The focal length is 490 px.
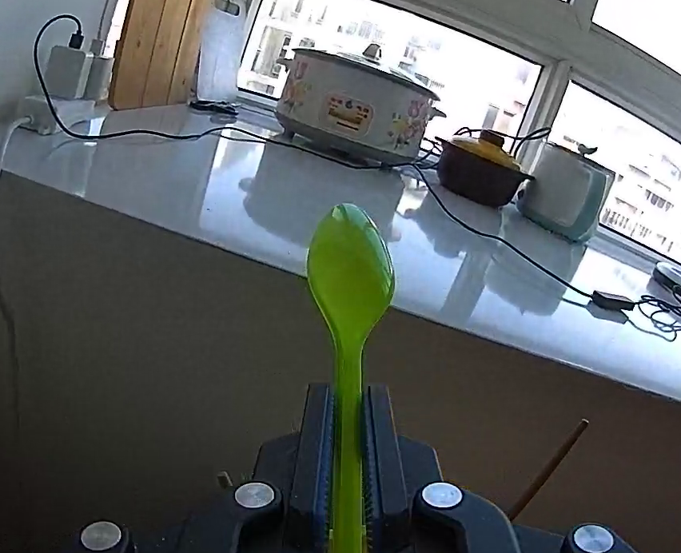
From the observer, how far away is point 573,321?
1.297 ft

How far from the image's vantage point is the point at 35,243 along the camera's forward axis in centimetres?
30.6

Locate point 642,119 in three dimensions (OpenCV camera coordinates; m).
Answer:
(0.683, -0.358, 0.932)

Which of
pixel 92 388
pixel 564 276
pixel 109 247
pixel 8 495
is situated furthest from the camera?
pixel 564 276

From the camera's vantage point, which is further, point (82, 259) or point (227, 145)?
point (227, 145)

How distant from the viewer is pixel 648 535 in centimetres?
35.9

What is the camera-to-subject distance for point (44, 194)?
29.4cm

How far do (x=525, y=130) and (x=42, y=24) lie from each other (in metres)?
0.901

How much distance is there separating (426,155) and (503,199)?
20.5 centimetres

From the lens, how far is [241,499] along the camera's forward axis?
76 mm

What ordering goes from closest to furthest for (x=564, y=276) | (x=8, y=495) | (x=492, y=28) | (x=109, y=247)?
(x=109, y=247)
(x=8, y=495)
(x=564, y=276)
(x=492, y=28)

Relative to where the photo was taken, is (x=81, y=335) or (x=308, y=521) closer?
(x=308, y=521)

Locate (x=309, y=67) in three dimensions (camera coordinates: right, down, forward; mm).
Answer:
(-47, -317, 705)

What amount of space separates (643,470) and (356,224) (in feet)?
1.189

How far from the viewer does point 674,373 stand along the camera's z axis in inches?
14.42

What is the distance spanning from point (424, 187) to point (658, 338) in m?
0.427

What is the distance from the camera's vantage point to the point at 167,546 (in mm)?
67

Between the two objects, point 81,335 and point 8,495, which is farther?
point 8,495

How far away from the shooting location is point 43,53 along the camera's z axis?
400mm

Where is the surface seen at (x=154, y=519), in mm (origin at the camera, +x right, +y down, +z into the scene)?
(-169, 219, 387)

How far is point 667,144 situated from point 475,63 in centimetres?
50.9

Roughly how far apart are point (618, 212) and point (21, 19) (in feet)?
3.855

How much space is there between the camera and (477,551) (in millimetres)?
63
